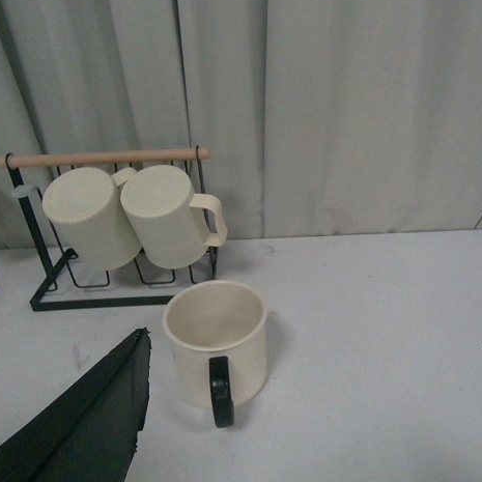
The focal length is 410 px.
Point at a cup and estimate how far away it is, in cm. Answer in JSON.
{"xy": [214, 321], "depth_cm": 44.0}
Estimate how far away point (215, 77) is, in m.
0.484
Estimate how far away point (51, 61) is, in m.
0.477
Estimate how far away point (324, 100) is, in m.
0.503
